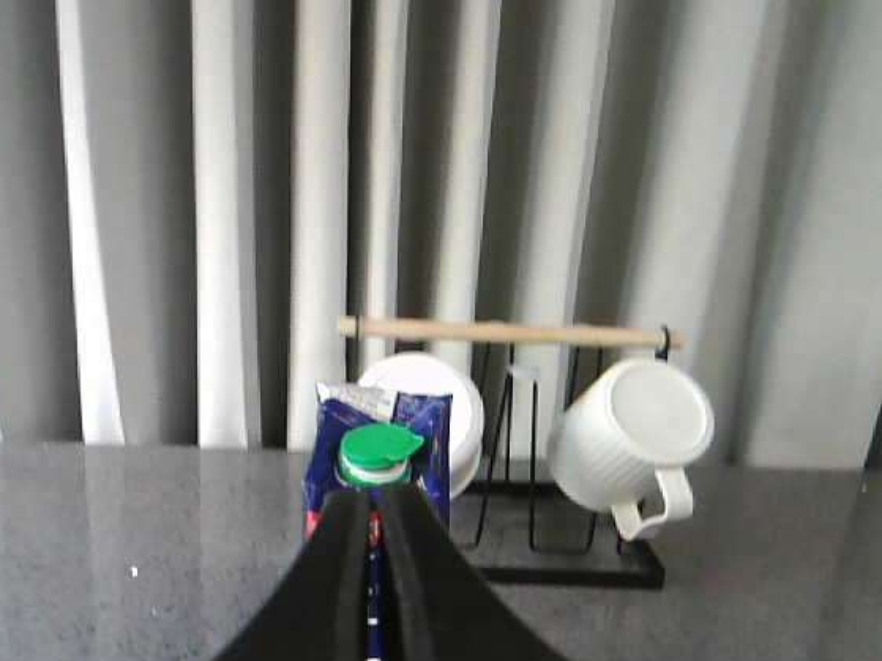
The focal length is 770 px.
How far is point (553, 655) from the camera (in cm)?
7.0
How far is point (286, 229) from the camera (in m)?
0.691
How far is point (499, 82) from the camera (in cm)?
63.0
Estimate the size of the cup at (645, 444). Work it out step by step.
Actual size ~ 11.7 cm
Edge pixels: (584, 506), (701, 389)
Apparent size = sqrt((701 - 584)**2 + (506 - 389)**2) = 165 px
